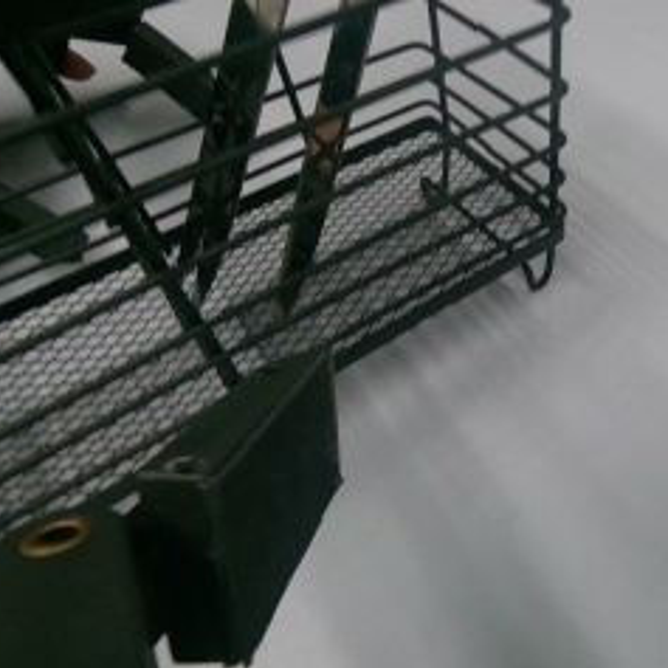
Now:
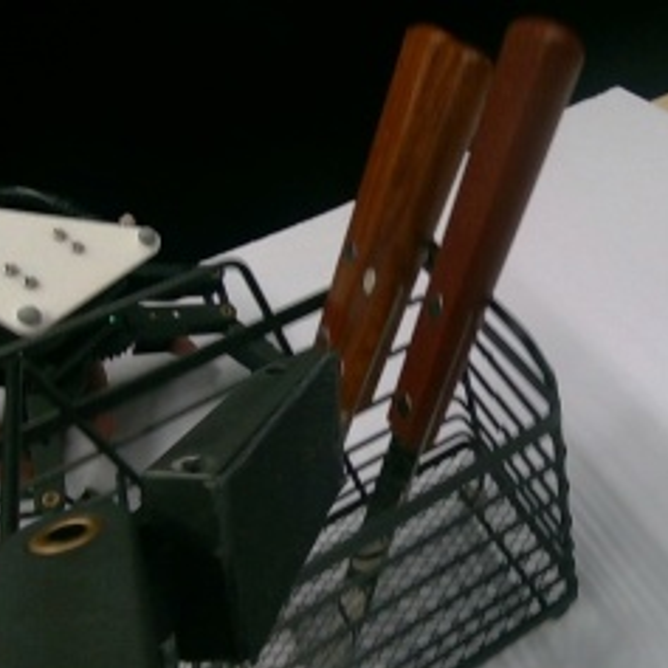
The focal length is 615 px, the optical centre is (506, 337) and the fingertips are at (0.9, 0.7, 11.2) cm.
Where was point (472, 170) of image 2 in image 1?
out of view
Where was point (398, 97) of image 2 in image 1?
out of view
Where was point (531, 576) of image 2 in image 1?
[499, 232]
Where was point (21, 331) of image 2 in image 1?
out of view
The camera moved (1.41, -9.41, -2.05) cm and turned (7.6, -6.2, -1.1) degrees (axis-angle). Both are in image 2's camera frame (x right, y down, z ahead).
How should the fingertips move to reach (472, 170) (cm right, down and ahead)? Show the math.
Match in image 1: out of view, so can't triangulate
Depth by eye ≈ 12.5 cm
Right of the camera = (x − centre x) × depth ÷ focal length = (472 − 506) × 12.5 ÷ 615 = -0.7 cm
Down from the camera = (y − centre y) × depth ÷ focal length = (170 − 337) × 12.5 ÷ 615 = -3.4 cm
Offset = (right, down, depth) − fingertips = (-0.7, -3.4, 12.5) − (0.9, 0.7, 11.2) = (-1.6, -4.1, 1.3) cm
Between the fingers? no
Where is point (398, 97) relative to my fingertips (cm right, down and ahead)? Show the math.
Match in image 1: out of view, so can't triangulate
Depth by eye ≈ 15.5 cm
Right of the camera = (x − centre x) × depth ÷ focal length = (398 − 506) × 15.5 ÷ 615 = -2.7 cm
Down from the camera = (y − centre y) × depth ÷ focal length = (97 − 337) × 15.5 ÷ 615 = -6.0 cm
Offset = (right, down, depth) − fingertips = (-2.7, -6.0, 15.5) − (0.9, 0.7, 11.2) = (-3.6, -6.7, 4.3) cm
Between the fingers? no
